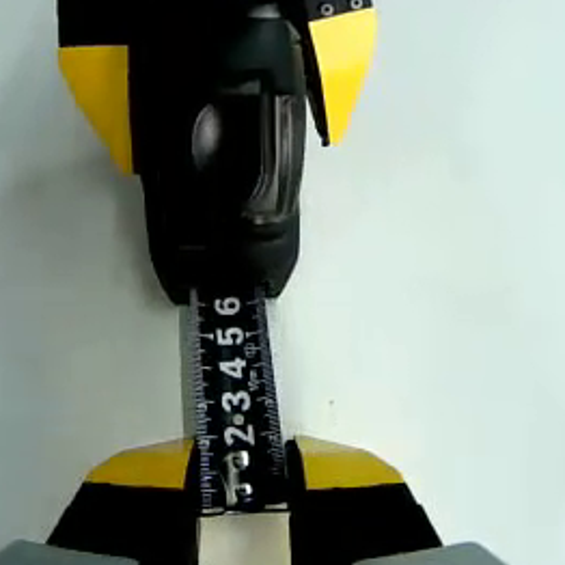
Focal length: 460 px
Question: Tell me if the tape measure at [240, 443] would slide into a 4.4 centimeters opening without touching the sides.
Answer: yes

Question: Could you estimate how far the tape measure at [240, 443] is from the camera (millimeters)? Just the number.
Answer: 111

